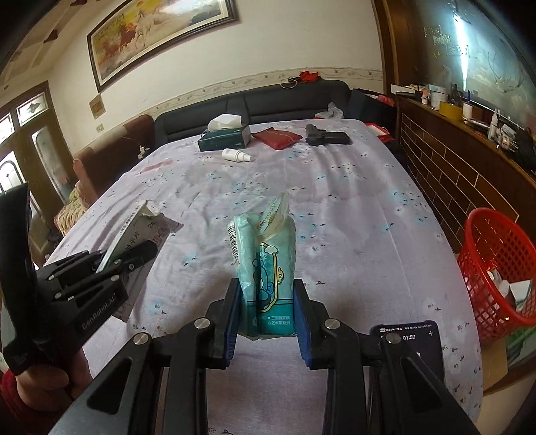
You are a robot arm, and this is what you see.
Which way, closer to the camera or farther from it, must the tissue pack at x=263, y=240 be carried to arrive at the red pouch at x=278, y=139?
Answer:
farther
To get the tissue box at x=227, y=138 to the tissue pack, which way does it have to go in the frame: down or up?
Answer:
down
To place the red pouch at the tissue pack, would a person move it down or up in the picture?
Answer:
down
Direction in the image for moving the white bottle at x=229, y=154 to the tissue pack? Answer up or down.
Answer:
down
